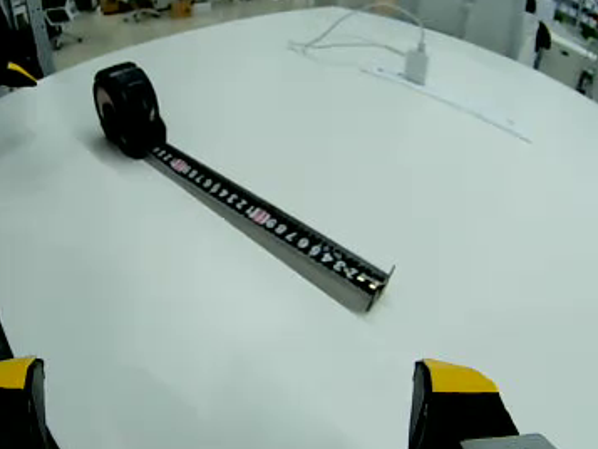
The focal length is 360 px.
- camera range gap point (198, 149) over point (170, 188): 46 millimeters.
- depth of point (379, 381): 174 millimeters.
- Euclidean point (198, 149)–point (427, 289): 243 millimeters.
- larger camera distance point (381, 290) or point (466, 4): Point (466, 4).
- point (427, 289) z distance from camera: 219 millimeters.
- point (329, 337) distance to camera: 192 millimeters.
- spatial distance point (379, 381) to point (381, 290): 56 millimeters.
